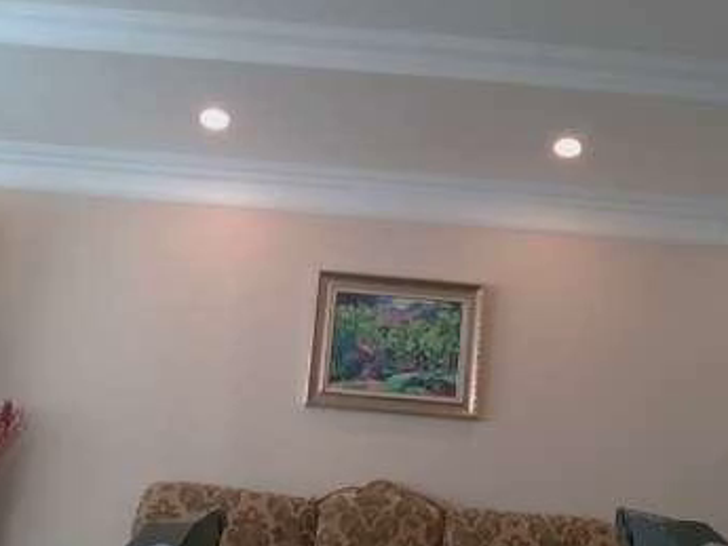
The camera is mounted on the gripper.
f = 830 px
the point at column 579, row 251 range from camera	3.97 metres
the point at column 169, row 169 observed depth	4.06 metres
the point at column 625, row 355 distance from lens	3.82 metres
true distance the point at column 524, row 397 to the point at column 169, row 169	2.01 metres
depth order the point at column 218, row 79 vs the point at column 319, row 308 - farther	the point at column 319, row 308
